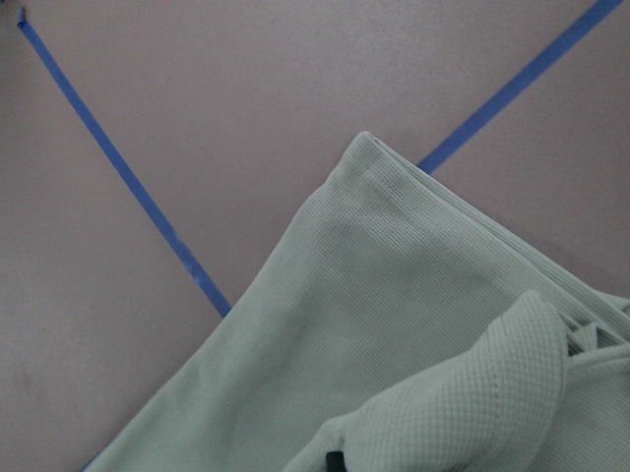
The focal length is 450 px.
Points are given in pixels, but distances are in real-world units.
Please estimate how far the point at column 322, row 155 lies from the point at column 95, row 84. 21.1 centimetres or so.
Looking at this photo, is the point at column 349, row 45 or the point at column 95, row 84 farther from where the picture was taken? The point at column 95, row 84.
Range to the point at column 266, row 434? About 29.2 centimetres from the camera.
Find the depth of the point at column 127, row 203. That's 34.6 centimetres.
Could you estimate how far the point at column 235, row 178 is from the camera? 31.9 centimetres, roughly.
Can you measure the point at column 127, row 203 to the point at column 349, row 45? approx 19.9 centimetres
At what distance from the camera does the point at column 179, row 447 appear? Maybe 30.8 centimetres.
